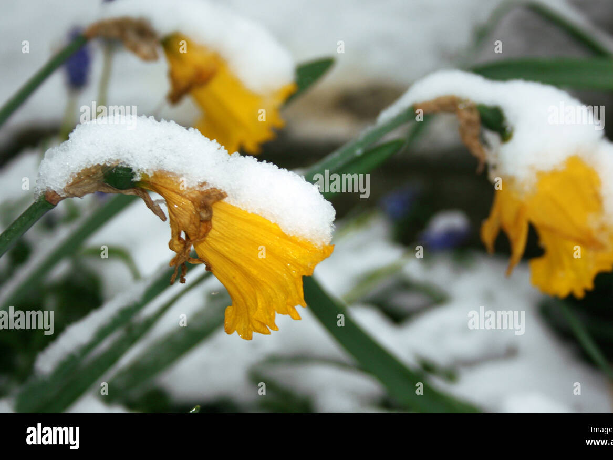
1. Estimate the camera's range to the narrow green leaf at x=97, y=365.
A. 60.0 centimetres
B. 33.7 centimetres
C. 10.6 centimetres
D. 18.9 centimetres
D.
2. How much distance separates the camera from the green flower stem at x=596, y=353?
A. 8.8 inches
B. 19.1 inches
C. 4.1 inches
A.
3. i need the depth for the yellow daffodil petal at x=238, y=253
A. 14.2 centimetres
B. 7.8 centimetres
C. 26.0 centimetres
A.
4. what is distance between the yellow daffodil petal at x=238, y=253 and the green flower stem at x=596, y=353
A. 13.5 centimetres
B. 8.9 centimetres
A.
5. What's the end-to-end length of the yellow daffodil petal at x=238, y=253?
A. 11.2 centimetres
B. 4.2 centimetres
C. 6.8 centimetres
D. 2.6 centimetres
B.
